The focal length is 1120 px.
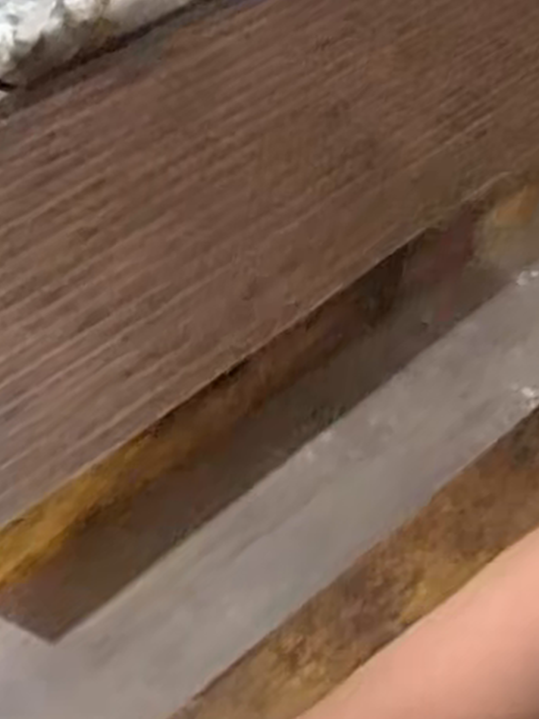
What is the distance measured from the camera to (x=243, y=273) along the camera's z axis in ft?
2.344

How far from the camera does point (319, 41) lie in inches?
35.35

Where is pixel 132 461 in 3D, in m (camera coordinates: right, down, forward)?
(-0.077, 0.057, 0.640)

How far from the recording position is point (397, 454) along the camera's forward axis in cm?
69.2

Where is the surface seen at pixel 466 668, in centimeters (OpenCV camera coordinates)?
(8.0, 12.5, 46.7)

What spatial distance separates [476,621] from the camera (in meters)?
0.471

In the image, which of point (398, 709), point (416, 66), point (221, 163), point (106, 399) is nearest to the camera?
point (398, 709)

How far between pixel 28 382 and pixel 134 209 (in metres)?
0.160

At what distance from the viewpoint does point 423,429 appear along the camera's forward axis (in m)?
0.710

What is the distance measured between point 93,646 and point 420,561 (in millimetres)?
183

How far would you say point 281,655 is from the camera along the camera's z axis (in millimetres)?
588

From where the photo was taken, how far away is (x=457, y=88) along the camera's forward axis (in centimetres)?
86.9

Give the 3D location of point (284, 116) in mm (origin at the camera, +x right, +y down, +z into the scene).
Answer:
(11, -183, 829)

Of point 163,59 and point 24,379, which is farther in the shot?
point 163,59

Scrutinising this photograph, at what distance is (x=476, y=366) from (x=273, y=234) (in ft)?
0.535

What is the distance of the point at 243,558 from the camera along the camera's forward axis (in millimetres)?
646

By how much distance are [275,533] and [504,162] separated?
339 mm

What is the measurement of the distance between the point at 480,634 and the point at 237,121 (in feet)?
1.535

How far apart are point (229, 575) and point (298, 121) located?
1.167ft

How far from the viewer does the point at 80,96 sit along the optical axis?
2.739ft

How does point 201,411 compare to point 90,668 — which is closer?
point 90,668

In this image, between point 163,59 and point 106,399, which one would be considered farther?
point 163,59

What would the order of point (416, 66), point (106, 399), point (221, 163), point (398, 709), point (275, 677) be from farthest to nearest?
1. point (416, 66)
2. point (221, 163)
3. point (106, 399)
4. point (275, 677)
5. point (398, 709)
